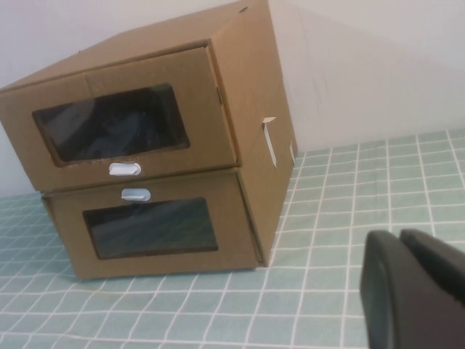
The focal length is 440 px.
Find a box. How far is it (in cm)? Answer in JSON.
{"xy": [212, 219], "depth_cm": 52.9}
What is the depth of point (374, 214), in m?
0.582
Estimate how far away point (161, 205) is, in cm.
54.3
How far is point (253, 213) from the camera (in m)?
0.517
